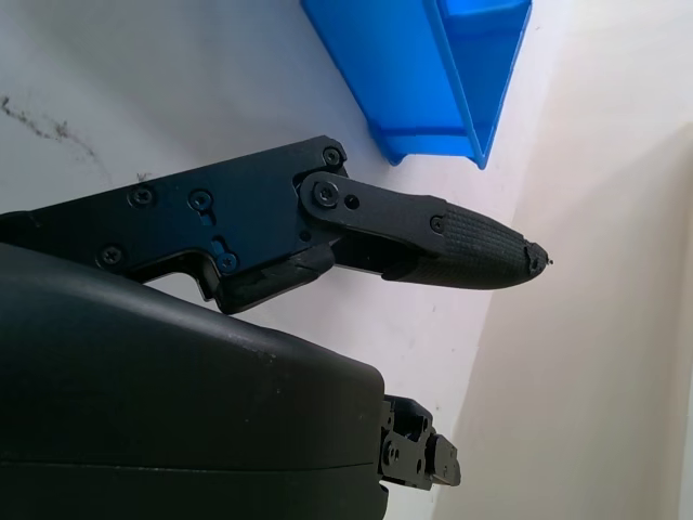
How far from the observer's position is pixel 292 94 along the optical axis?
22.6 cm

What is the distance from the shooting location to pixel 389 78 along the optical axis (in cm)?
25.0

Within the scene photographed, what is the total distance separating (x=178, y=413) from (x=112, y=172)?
0.425 feet

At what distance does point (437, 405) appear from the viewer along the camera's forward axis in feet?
1.485

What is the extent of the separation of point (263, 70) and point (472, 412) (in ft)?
1.446

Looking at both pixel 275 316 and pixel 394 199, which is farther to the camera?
pixel 275 316

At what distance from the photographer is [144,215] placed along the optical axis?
71 mm

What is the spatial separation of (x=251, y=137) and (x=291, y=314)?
0.101m

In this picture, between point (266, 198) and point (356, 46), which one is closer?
point (266, 198)

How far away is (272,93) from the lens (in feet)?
0.702

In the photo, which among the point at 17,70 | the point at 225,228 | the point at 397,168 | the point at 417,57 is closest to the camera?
the point at 225,228

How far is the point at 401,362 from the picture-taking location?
37.1cm

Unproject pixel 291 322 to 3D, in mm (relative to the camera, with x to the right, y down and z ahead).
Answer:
(-37, 36, 248)

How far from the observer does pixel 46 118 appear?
0.136 m

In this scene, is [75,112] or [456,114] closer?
[75,112]

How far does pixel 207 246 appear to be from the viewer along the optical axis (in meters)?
0.075

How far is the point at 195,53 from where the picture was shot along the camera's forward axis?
176 millimetres

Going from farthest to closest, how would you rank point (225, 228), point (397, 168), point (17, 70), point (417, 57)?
point (397, 168) → point (417, 57) → point (17, 70) → point (225, 228)

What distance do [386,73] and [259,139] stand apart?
8.9 cm

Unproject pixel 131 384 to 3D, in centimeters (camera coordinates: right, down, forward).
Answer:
(-2.8, 1.5, 5.3)

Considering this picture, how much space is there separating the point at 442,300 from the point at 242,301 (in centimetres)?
36.7

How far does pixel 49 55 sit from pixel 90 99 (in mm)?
16

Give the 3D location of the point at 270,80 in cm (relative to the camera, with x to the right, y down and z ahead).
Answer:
(-4.3, -9.0, 21.2)
